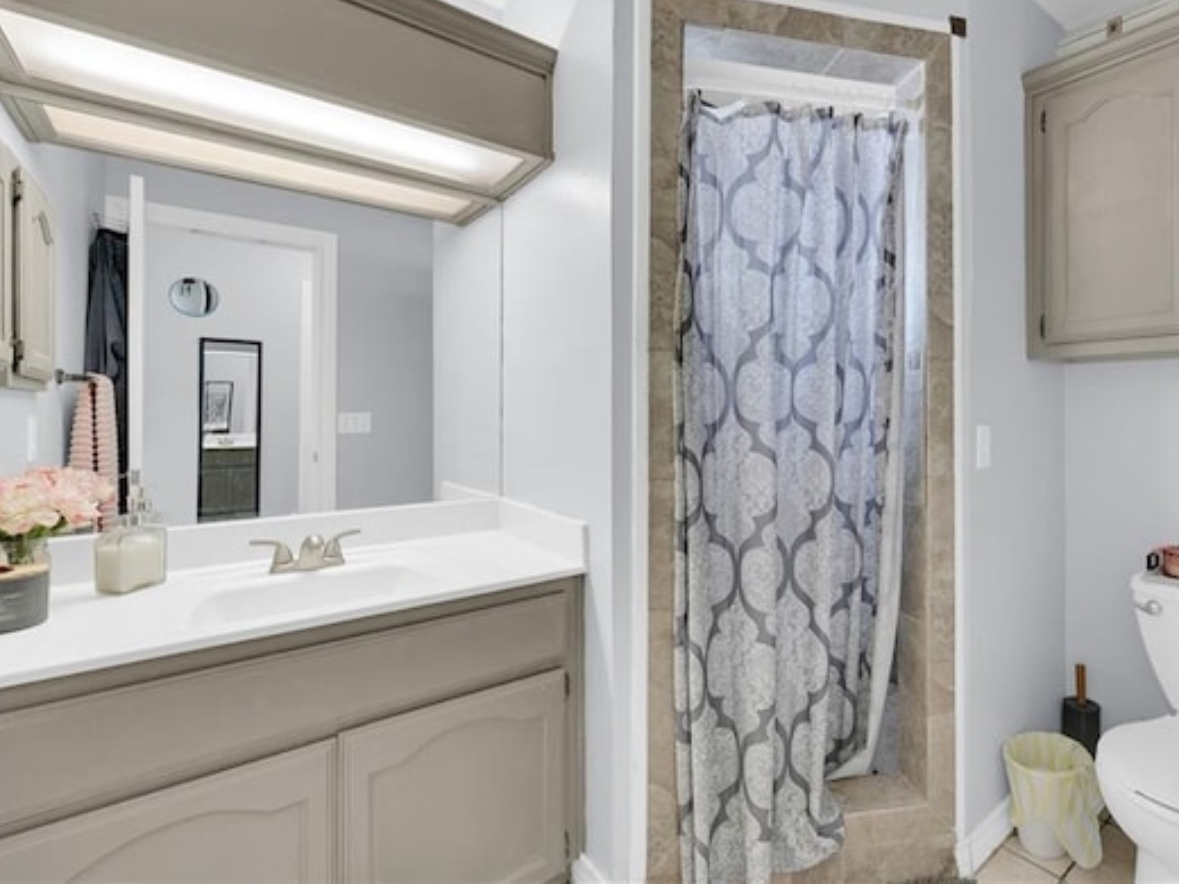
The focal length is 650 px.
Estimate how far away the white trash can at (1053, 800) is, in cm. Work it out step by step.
Endpoints: (1059, 732), (1079, 867)
Physical size ~ 37.4 cm
Apparent size = sqrt((1079 - 1059)**2 + (867 - 732)**2) = 136 px
Depth = focal length * physical size / apparent size = 650 * 37.4 / 136 = 178.8 cm
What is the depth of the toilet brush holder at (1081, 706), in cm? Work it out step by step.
Endpoints: (1081, 662), (1081, 745)
Physical size ~ 26.7 cm
Apparent size = 745 - 662 = 83 px
Depth = focal length * physical size / apparent size = 650 * 26.7 / 83 = 209.1 cm
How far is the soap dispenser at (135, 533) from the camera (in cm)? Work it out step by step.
Endpoints: (132, 472), (132, 592)
Physical size ~ 25.4 cm
Apparent size = 592 - 472 = 120 px
Depth = focal length * physical size / apparent size = 650 * 25.4 / 120 = 137.6 cm
